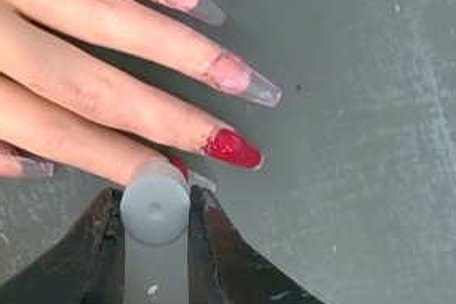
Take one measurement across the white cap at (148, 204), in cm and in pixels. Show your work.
Actual size: about 1.3 cm
Edge pixels: (120, 204), (189, 204)
Apparent size = 189 - 120 = 69 px
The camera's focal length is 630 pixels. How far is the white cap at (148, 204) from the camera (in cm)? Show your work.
Distance = focal length * actual size / apparent size = 630 * 1.3 / 69 = 11.9 cm
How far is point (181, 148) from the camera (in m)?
0.195
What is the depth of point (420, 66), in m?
0.198
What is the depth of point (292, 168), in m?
0.207
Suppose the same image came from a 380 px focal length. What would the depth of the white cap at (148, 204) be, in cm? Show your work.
Distance = focal length * actual size / apparent size = 380 * 1.3 / 69 = 7.2 cm
